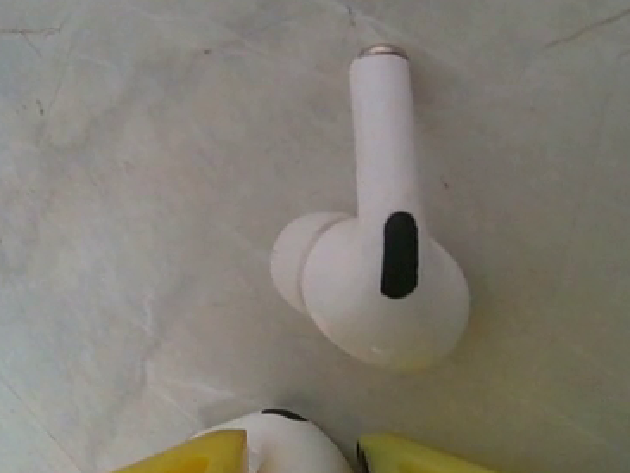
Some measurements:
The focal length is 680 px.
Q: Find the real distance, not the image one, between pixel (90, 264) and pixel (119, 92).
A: Roughly 3.3 cm.
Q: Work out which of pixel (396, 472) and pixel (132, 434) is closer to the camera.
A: Pixel (396, 472), by the look of it.
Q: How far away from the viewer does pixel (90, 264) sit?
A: I'd estimate 11.3 cm.
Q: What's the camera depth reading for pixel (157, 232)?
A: Roughly 10.1 cm.
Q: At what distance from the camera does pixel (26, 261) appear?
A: Roughly 12.4 cm.
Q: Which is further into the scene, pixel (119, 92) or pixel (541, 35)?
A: Probably pixel (119, 92).
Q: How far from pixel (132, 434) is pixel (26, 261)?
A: Close to 3.7 cm.
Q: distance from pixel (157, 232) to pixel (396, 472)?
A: Around 4.9 cm, point to point.
